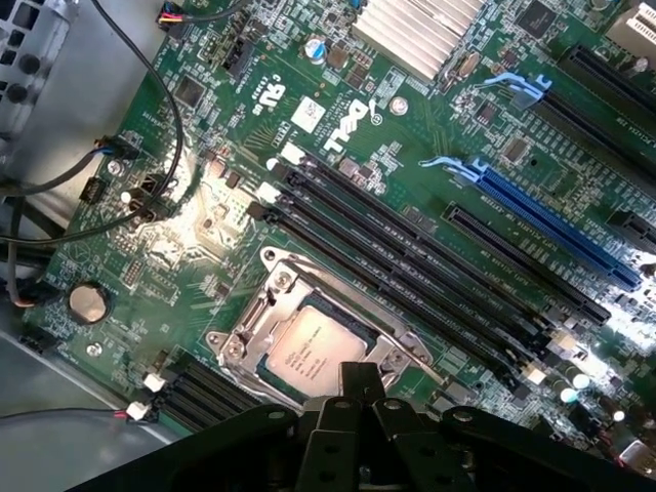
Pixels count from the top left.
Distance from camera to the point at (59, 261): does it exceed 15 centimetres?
yep
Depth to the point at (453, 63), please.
17.6 centimetres
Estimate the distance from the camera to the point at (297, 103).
18.5 centimetres
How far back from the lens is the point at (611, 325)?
19.3 centimetres
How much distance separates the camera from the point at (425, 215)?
19.0 centimetres
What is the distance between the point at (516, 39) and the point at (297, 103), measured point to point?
9.8 centimetres
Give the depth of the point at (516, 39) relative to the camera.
17.2 centimetres
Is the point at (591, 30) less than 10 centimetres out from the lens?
nope
